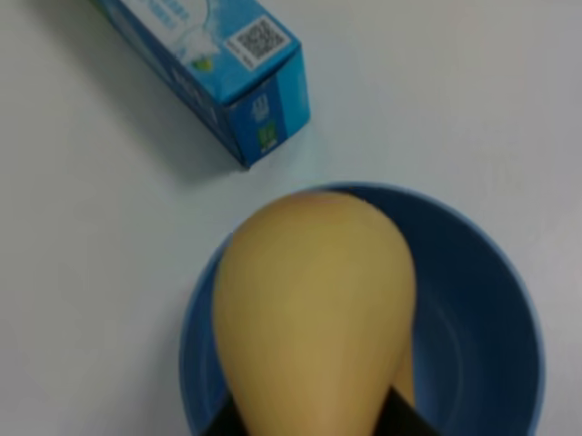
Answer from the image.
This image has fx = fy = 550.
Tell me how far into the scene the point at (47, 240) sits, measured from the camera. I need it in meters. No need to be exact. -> 0.25 meters
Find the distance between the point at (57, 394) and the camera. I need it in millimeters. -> 221 millimeters
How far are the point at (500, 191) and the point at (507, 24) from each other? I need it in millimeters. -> 87 millimeters
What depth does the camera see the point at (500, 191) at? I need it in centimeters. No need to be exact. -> 23 centimeters
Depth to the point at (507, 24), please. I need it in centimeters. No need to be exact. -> 26 centimeters
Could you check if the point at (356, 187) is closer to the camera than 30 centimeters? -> Yes
